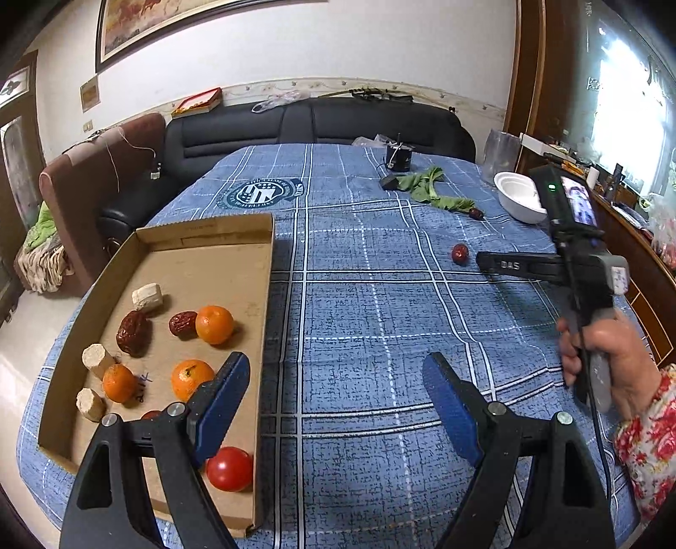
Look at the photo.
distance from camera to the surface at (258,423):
12.9 cm.
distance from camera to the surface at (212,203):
39.5 cm.
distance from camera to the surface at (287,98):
112.0 cm.
